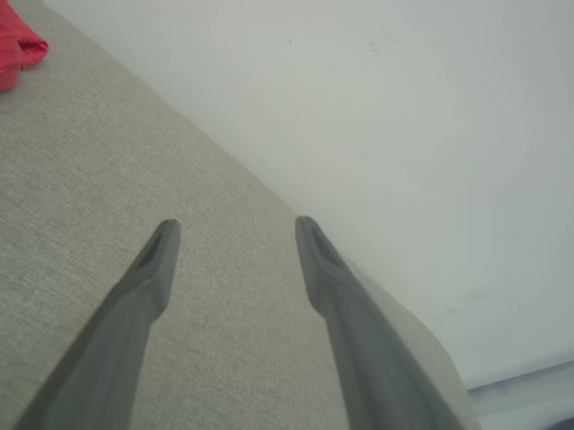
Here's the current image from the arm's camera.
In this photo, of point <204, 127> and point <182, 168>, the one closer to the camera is point <182, 168>.
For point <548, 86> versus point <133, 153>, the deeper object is point <548, 86>.
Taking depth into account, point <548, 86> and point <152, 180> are 67.4 cm apart.
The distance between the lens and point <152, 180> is 26.7 cm.
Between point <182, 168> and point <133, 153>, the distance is 5.7 cm.
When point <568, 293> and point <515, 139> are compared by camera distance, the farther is point <568, 293>.
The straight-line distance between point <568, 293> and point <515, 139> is 56.4 cm.
